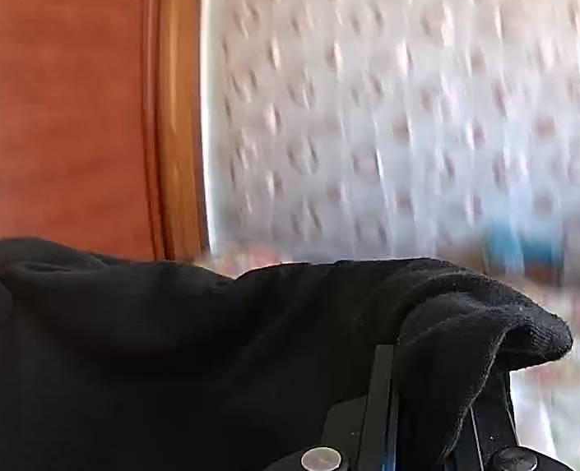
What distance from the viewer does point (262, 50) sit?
2.35 meters

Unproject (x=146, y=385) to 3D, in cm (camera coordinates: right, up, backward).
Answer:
(-4.7, -4.6, -15.5)

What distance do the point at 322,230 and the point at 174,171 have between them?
3.150 ft

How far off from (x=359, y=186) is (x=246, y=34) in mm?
919

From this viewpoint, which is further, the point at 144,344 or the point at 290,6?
the point at 290,6

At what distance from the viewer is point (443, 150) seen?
2.08 m

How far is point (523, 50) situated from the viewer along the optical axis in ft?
6.03

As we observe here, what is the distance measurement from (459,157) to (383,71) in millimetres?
490

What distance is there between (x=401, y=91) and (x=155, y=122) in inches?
42.89

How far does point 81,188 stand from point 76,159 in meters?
0.07

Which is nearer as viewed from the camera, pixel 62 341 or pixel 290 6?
pixel 62 341

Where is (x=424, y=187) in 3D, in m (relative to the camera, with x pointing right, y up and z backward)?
(0.571, 0.205, -2.158)

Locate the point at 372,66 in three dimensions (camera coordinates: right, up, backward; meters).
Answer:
(0.331, 0.728, -2.131)

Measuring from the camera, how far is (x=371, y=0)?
6.766ft

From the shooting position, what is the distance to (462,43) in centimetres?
194.1

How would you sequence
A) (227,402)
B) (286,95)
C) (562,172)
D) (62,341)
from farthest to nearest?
(286,95)
(562,172)
(62,341)
(227,402)

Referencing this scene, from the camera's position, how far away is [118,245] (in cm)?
142.9

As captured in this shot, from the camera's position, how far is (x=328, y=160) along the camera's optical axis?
2.33 metres

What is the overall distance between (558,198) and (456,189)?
434 millimetres

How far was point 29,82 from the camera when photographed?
3.464 ft

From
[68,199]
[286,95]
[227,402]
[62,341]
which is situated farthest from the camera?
[286,95]

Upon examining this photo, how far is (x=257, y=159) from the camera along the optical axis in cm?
249.7

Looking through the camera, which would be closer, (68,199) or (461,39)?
(68,199)
